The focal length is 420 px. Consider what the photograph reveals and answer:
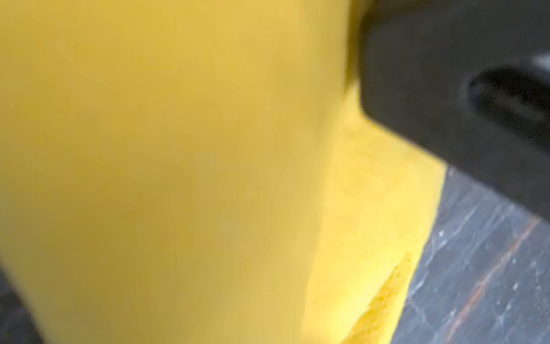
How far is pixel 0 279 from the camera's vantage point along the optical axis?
0.194 ft

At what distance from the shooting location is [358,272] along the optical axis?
0.087 m

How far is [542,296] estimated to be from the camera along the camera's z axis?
148mm

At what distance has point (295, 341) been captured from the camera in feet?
0.270

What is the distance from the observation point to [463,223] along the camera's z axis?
10.7cm
